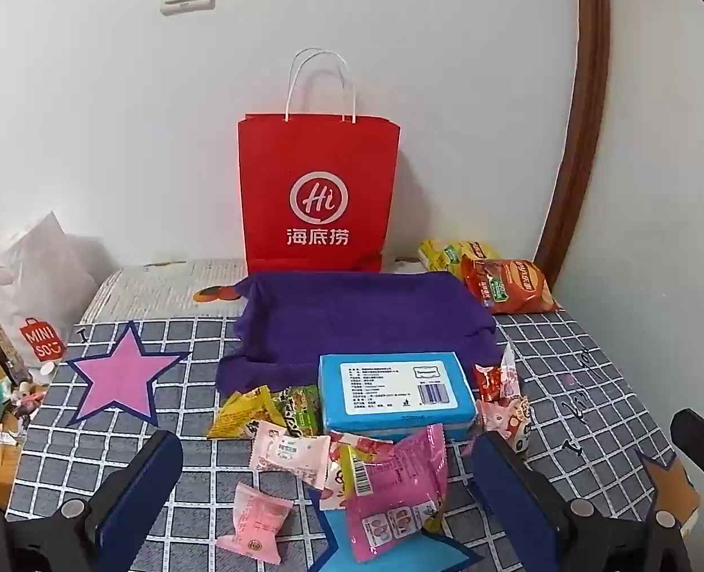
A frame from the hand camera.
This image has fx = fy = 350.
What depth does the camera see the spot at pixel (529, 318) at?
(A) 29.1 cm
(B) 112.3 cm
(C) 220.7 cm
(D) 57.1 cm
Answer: D
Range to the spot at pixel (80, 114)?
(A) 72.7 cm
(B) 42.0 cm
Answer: B
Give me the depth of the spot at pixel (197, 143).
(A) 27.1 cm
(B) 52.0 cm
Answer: B
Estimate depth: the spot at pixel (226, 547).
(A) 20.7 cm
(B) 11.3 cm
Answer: A
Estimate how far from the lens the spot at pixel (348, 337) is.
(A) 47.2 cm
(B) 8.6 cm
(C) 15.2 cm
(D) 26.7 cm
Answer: A
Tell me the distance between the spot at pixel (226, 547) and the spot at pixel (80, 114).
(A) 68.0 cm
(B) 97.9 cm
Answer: A
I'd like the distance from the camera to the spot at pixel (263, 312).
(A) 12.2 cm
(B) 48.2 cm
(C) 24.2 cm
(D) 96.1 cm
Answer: B
